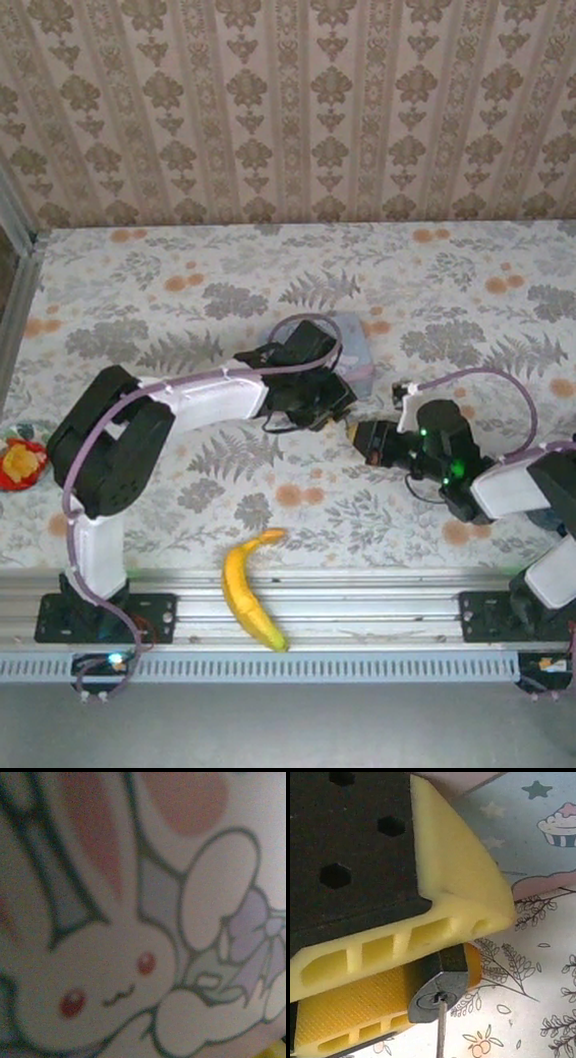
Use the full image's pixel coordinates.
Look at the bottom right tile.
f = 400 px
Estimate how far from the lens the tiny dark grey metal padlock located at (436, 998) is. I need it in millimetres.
104
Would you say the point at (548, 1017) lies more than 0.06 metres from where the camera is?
yes
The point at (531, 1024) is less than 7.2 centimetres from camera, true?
no
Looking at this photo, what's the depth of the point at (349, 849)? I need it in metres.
0.076
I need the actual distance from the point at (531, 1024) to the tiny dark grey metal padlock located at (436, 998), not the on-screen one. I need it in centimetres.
4.7
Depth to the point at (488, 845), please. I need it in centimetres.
12.1
